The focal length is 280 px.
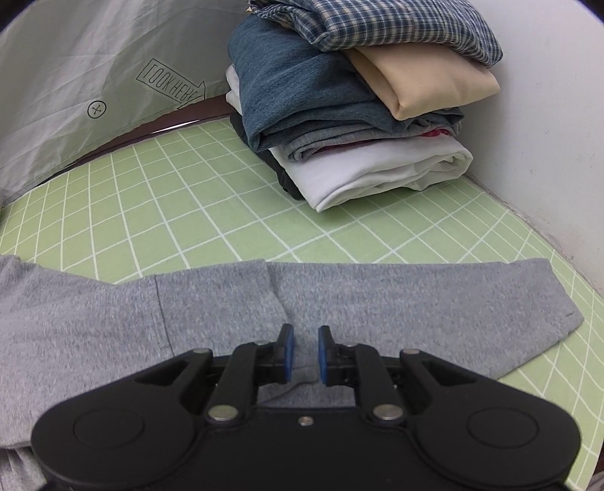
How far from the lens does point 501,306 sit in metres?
0.20

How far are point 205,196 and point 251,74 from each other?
129 mm

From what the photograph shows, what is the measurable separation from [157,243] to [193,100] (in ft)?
0.97

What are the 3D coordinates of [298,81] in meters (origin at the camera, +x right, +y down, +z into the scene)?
(-0.008, -0.142, 0.189)

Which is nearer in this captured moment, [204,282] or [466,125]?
[204,282]

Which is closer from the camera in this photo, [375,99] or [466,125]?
[375,99]

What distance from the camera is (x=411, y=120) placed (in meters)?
0.23

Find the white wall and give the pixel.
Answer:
[547, 113]

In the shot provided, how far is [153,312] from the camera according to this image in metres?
0.16

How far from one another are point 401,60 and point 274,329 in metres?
0.23

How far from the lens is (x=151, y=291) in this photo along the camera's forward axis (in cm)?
16.4

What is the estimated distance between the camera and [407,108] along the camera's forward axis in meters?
0.19

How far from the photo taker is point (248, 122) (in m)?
0.20

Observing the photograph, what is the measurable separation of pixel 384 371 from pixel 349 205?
21.8cm

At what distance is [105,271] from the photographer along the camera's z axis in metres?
0.19

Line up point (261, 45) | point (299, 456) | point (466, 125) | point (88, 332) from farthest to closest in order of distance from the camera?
point (466, 125) → point (261, 45) → point (88, 332) → point (299, 456)

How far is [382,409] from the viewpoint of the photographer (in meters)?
0.06

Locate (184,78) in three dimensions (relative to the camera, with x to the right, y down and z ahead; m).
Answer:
(-0.185, -0.274, 0.325)

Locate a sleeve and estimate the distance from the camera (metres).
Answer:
[453,302], 0.201 metres
